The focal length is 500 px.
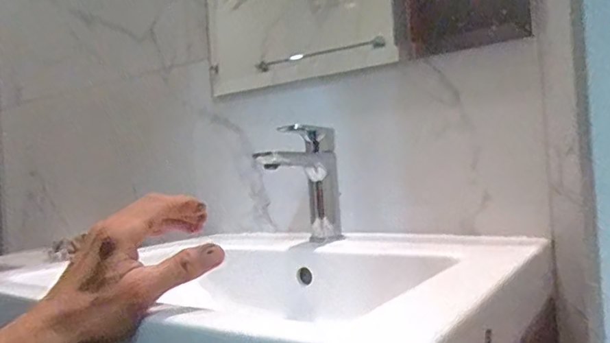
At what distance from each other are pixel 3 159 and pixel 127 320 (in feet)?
2.089

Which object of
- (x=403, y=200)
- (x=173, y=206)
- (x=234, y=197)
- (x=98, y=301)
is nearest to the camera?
(x=98, y=301)

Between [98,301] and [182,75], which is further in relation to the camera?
[182,75]

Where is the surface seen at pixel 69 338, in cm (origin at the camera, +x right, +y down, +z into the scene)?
(-15.8, 11.2, 33.8)

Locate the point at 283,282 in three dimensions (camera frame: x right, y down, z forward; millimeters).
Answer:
(-28, 144, 653)

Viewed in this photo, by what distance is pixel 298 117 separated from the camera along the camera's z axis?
2.639 ft

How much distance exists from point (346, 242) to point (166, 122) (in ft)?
1.917

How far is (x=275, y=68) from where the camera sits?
2.322 m

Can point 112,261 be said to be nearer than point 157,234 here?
Yes

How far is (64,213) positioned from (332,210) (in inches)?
28.81

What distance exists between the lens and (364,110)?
767 mm

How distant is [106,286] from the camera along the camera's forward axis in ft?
1.125

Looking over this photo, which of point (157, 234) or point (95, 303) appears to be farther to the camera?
point (157, 234)

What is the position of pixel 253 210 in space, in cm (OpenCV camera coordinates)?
(-8.8, 6.8, 86.7)

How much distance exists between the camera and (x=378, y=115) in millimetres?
762

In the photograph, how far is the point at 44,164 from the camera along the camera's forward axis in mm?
932

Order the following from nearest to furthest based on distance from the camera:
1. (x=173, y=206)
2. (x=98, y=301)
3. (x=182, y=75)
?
(x=98, y=301) → (x=173, y=206) → (x=182, y=75)

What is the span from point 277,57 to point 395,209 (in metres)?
1.741

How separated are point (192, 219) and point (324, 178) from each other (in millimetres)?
284

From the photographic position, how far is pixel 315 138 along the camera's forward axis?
68.8 cm

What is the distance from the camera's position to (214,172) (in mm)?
928

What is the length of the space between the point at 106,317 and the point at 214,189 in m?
0.581

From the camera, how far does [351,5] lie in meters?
2.368
